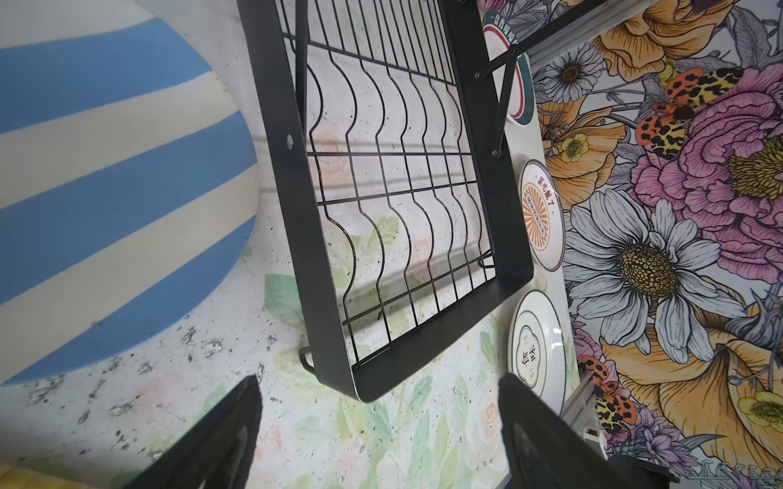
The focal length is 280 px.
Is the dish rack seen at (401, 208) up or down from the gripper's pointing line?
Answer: down
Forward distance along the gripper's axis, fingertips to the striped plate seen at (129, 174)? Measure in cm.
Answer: 9.8
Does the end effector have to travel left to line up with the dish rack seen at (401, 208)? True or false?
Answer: False
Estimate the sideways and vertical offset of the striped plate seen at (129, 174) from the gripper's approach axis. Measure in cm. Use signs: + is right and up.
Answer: [-14.5, 4.6]
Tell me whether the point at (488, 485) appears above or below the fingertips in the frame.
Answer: Below
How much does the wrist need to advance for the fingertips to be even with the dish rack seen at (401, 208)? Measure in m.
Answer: 0.216
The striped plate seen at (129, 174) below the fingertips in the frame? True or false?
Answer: False
